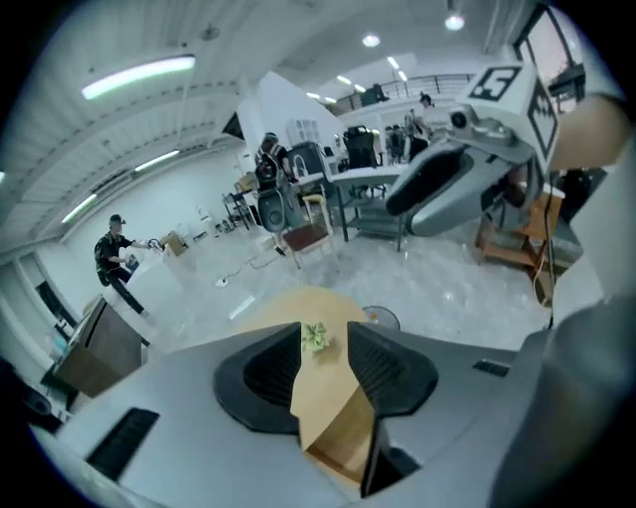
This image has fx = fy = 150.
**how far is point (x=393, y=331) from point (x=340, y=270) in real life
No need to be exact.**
1.4 metres.

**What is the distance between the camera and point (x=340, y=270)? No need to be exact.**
1.4 metres.

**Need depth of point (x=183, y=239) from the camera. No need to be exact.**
3.6 metres.

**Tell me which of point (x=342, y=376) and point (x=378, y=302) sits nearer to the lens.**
Point (x=342, y=376).

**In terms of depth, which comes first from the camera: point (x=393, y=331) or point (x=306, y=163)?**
Point (x=393, y=331).

